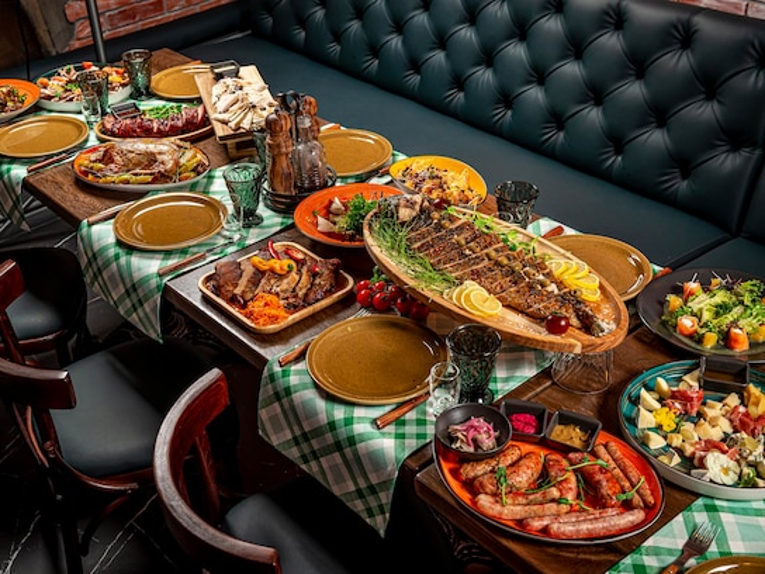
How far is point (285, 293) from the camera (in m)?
1.900
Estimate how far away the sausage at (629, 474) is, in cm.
140.0
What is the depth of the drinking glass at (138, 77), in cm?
289.8
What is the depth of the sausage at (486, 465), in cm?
143.3
